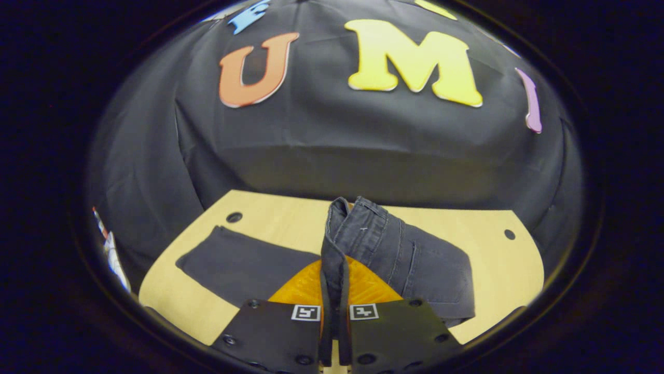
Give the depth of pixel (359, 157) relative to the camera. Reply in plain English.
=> 39.9 cm.
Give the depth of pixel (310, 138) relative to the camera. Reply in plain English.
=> 39.9 cm.
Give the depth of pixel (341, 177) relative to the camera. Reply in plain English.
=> 45.0 cm.
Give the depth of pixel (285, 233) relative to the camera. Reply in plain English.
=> 37.8 cm.
